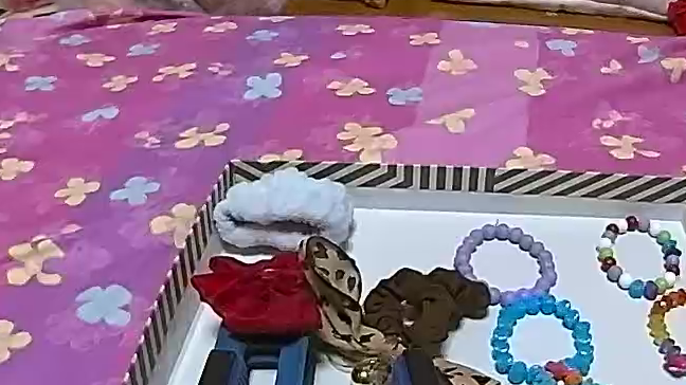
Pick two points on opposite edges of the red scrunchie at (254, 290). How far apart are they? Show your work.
Real size ≈ 5.7 cm
Opposite edges: (201, 300), (314, 294)
Size in the image = √((314 - 201)² + (300 - 294)²) = 113 px
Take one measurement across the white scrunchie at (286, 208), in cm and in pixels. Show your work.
Real size ≈ 8.7 cm
Opposite edges: (215, 219), (352, 202)
Size in the image = √((352 - 215)² + (219 - 202)²) = 138 px
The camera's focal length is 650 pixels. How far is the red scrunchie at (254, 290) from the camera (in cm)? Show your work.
Depth = focal length · real size / size in the image = 650 · 5.7 / 113 = 32.8 cm
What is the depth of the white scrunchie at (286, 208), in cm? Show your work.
Depth = focal length · real size / size in the image = 650 · 8.7 / 138 = 41.0 cm
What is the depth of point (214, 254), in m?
0.408
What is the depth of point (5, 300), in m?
0.397
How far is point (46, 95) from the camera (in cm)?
65.0
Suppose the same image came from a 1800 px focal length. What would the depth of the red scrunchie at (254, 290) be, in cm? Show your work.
Depth = focal length · real size / size in the image = 1800 · 5.7 / 113 = 90.8 cm
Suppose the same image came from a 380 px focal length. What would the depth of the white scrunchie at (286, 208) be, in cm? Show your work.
Depth = focal length · real size / size in the image = 380 · 8.7 / 138 = 24.0 cm
